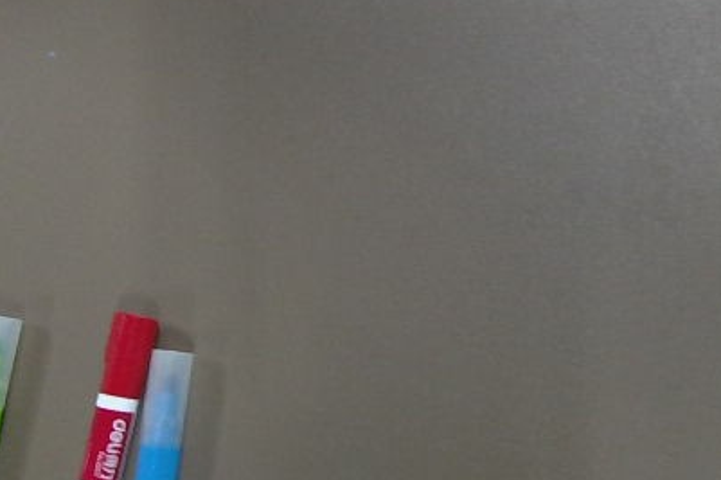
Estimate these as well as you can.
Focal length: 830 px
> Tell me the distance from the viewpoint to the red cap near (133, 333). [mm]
320 mm
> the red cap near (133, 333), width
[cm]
1.6 cm
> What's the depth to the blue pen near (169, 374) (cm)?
32.4 cm
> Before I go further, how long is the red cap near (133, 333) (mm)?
32 mm
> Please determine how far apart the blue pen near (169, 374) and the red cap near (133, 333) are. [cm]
2.1 cm
